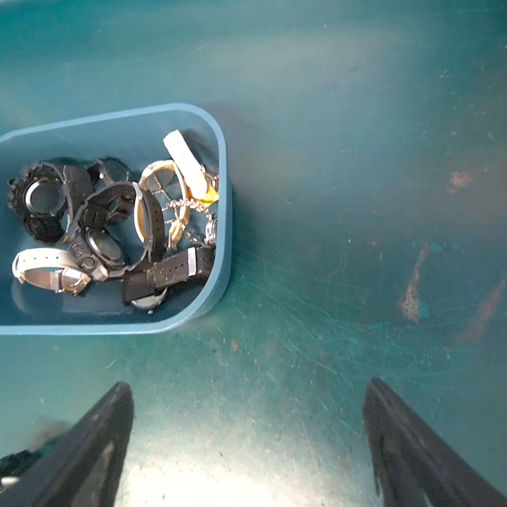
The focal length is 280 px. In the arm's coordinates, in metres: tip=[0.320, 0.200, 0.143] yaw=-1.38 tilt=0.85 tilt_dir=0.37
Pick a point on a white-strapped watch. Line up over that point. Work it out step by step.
White-strapped watch: at (45, 267)
Where the gripper would land: (275, 383)
Offset right in the image ≈ -0.173 m
Offset up in the image ≈ 0.077 m
Image right, in the arm's axes = (cos(yaw), sin(yaw)) = (cos(-1.38), sin(-1.38)) = (0.190, -0.982)
Image up, in the arm's axes = (-sin(yaw), cos(yaw)) = (0.982, 0.190)
Move = offset right · image right + offset up · image up = -0.173 · (0.190, -0.982) + 0.077 · (0.982, 0.190) = (0.043, 0.185) m
New position = tip + move = (0.320, 0.200) + (0.043, 0.185) = (0.363, 0.385) m
Distance to move = √(0.043² + 0.185²) = 0.190 m
Lined up already (within 0.02 m)? 0.190 ≥ 0.02, so no
